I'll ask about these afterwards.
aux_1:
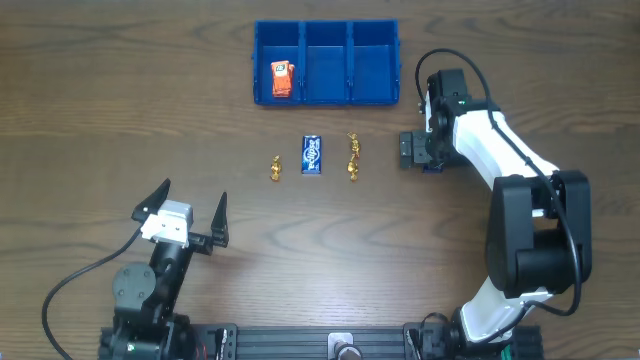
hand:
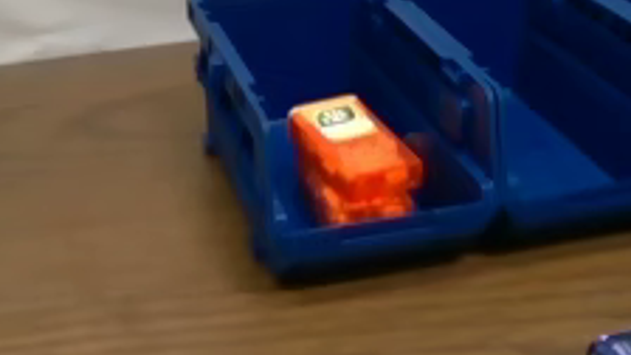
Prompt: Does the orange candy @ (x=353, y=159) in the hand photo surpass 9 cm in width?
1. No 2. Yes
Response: 1

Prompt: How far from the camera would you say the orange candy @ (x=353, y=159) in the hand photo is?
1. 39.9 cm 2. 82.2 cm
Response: 1

